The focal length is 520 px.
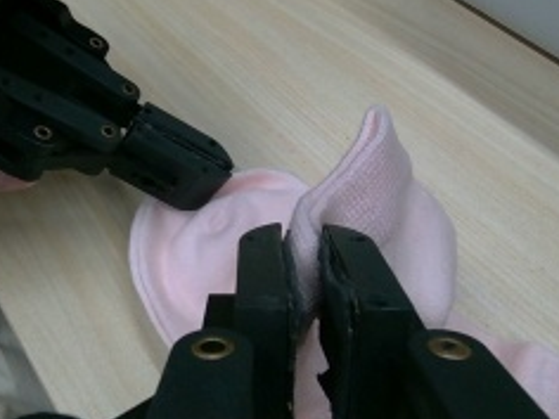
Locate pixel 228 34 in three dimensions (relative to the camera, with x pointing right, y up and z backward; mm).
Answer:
(-26, 89, -266)

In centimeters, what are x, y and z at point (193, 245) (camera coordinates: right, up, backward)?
(-3.1, -1.3, -18.5)

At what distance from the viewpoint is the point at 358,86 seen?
0.24 meters

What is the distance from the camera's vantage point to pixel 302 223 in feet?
0.35

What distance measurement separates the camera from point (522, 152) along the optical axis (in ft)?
0.70

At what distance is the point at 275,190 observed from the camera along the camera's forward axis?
7.86 inches

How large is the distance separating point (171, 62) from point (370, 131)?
0.542ft

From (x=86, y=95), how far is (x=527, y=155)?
0.17m

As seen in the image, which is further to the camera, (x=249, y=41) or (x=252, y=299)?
(x=249, y=41)

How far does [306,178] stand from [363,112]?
0.143ft

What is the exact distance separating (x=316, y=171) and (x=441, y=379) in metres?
0.16

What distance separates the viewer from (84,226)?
20.8 centimetres

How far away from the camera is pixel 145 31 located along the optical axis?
271 millimetres

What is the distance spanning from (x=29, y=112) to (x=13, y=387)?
0.13 m

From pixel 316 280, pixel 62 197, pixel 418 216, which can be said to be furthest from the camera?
pixel 62 197

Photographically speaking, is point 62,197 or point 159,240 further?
point 62,197

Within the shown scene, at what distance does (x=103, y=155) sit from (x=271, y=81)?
0.10 m

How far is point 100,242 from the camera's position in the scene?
0.666ft

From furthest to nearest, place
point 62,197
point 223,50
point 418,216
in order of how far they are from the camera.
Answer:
point 223,50
point 62,197
point 418,216

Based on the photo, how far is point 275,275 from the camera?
83 millimetres

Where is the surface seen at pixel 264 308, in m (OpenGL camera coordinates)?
(-0.002, -0.014, -0.074)

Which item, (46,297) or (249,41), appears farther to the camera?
(249,41)

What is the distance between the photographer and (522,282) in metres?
0.18
